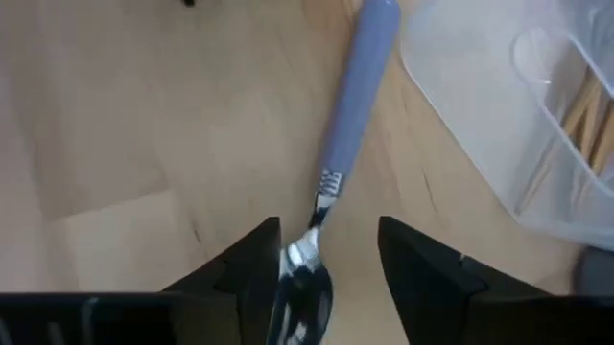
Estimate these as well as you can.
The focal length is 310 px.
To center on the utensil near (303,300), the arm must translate left.
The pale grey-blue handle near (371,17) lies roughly 9.3 cm from the fingertips.
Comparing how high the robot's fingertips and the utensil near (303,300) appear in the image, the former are higher.
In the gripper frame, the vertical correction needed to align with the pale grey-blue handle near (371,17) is 7.2 cm up.
